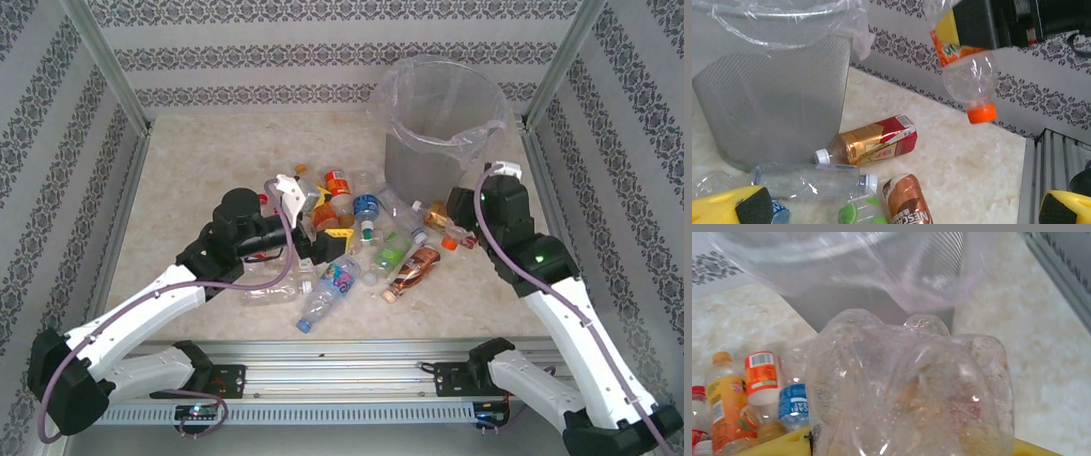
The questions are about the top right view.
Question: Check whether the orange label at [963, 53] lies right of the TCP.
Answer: yes

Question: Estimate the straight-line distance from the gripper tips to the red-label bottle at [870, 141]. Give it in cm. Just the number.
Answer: 36.9

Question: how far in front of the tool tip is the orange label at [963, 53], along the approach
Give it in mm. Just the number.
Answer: 199

